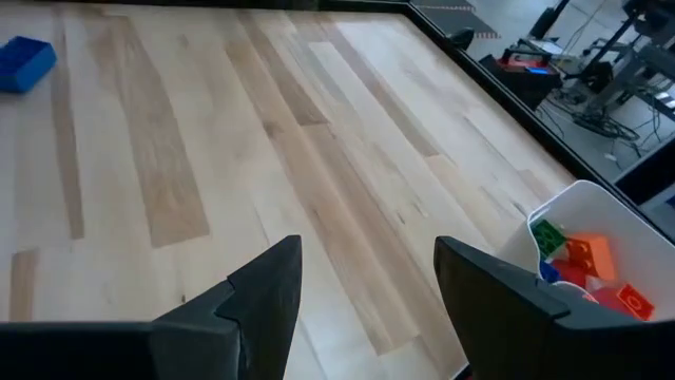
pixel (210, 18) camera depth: 51.8 cm
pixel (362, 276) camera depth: 30.7 cm
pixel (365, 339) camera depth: 27.3 cm
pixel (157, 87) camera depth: 39.4 cm
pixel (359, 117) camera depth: 45.1 cm
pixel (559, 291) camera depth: 6.9 cm
